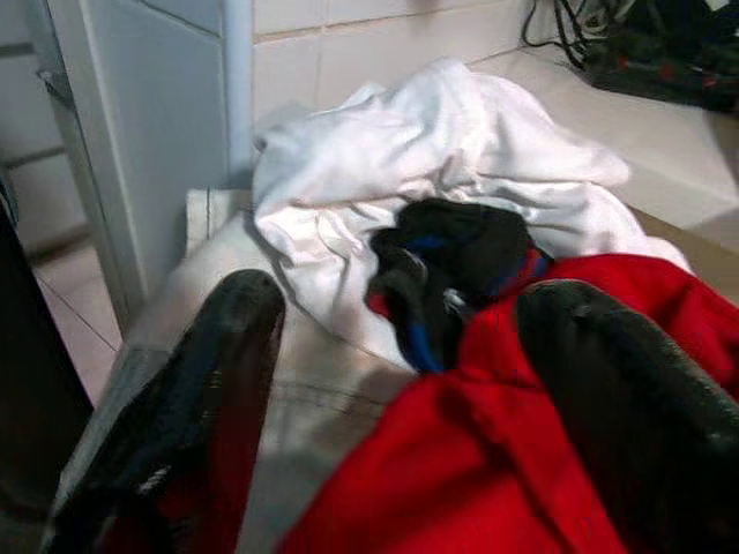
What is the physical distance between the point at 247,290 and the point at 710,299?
0.708ft

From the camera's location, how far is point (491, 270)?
0.685ft

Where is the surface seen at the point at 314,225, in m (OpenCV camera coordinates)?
(-0.024, -0.019, 0.207)

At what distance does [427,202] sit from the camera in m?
0.23

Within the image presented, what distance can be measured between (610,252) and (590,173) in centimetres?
4.0

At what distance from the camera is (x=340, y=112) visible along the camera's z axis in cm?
21.9

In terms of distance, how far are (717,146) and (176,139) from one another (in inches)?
16.18

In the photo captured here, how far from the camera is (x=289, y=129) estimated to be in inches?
8.32

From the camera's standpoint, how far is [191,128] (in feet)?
0.90

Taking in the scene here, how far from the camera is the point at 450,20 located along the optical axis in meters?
0.37

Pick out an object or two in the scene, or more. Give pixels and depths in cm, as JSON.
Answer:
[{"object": "red garment", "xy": [485, 473], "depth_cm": 14.6}]

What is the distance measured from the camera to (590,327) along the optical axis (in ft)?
0.25

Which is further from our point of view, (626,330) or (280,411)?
(280,411)

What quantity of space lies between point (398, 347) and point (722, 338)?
0.451 feet

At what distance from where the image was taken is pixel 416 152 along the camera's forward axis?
21.1cm

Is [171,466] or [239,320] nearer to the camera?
[171,466]

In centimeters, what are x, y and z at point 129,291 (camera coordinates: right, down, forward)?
(-22.8, 2.2, 44.7)

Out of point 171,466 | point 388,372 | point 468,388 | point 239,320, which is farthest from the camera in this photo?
point 388,372
